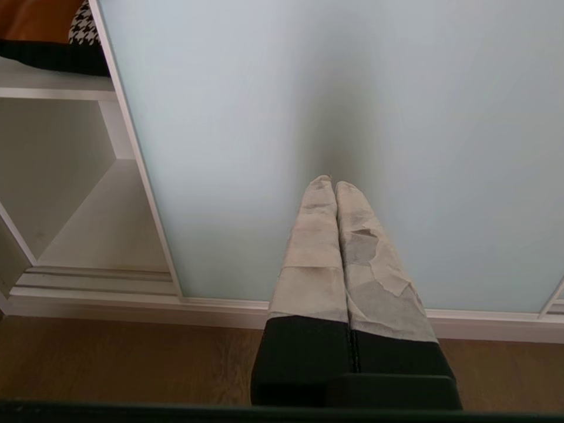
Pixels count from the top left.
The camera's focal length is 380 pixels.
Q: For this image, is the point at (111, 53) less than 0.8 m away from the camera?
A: yep
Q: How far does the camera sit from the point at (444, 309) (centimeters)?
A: approx. 81.4 cm
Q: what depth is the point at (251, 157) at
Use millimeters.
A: approx. 615 mm
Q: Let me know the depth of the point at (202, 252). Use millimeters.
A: approx. 770 mm
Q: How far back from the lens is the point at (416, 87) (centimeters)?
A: approx. 51.2 cm
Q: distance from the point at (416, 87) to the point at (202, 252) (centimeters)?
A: approx. 49.8 cm
